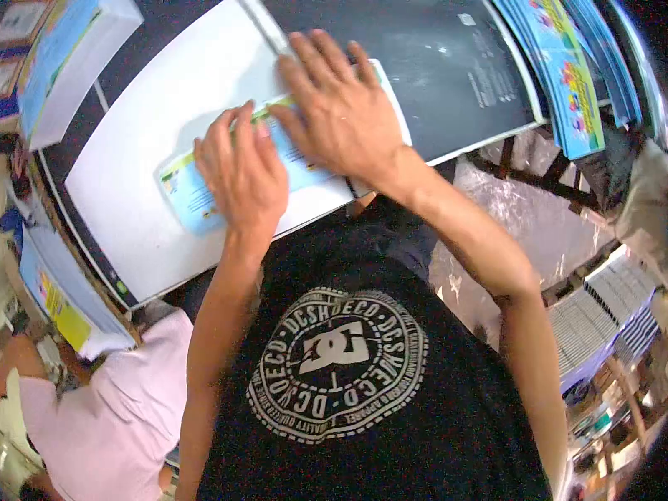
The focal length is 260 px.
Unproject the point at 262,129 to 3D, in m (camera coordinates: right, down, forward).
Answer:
(-0.072, -0.126, 0.238)

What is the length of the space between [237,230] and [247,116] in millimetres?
128

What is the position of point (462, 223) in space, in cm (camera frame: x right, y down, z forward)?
(13.0, -2.7, 23.3)

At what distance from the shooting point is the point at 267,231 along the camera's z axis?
27.6 cm

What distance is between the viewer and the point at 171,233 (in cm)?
33.7

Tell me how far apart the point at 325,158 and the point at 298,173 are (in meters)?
0.058

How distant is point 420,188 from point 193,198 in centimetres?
26.9

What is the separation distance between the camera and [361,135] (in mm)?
207

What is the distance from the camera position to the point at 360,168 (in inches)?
8.69

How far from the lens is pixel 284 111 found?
22.3 centimetres

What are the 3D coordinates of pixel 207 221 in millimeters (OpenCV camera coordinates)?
(-166, -39, 308)

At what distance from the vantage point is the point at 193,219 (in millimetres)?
307

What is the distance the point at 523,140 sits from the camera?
91.1 centimetres

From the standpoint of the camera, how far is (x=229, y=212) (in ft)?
0.863

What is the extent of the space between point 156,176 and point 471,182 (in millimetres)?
1196

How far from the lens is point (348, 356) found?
235mm
